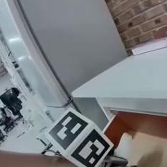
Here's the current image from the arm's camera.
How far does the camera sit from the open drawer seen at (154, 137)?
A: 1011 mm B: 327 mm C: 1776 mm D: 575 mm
B
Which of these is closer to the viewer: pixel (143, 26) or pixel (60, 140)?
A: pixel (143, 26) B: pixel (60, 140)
B
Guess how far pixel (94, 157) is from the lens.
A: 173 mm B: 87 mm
A
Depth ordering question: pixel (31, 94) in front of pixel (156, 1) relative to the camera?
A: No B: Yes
A
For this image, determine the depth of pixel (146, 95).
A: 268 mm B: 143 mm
B
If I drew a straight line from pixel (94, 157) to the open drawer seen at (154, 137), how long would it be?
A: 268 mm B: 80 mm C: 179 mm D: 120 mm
A
